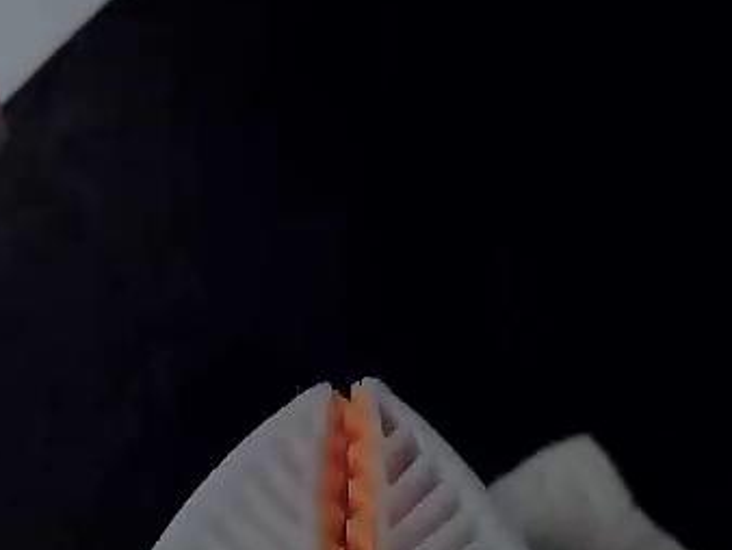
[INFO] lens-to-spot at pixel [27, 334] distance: 388 millimetres
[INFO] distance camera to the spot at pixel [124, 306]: 373 millimetres
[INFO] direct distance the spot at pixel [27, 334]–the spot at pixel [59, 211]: 49 millimetres
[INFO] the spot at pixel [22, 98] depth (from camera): 457 millimetres
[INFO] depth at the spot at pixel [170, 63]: 422 millimetres
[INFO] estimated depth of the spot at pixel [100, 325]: 373 millimetres
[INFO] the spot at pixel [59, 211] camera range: 411 millimetres
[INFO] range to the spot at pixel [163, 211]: 386 millimetres
